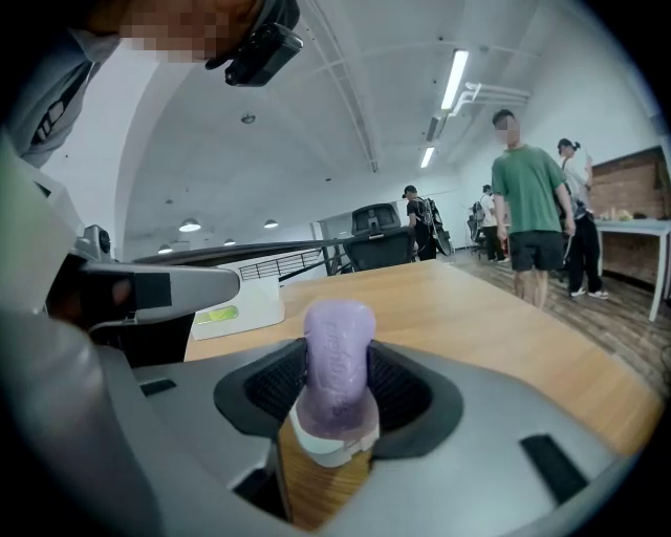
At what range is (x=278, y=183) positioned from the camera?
4783mm

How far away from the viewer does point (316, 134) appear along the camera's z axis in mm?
2951

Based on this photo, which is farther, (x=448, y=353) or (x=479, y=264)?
(x=479, y=264)

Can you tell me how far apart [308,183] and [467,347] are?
6.278 metres

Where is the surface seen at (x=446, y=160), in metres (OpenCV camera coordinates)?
(3.511, -3.424, 3.999)

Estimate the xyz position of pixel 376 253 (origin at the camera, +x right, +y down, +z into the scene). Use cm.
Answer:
(28.8, -9.4, 116.0)

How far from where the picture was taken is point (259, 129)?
7.761ft

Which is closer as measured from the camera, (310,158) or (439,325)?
(439,325)

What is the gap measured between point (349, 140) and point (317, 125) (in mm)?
1018

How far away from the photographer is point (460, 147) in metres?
3.139

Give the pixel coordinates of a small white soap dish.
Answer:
[331, 448]

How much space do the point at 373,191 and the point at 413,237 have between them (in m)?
4.808

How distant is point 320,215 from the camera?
5.834 meters

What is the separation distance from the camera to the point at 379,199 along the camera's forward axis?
16.982 ft

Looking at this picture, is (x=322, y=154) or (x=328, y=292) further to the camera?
(x=322, y=154)

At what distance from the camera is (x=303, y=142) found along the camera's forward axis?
312.7 cm

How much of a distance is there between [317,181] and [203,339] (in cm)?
614.0

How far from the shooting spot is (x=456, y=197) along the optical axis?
4356 millimetres
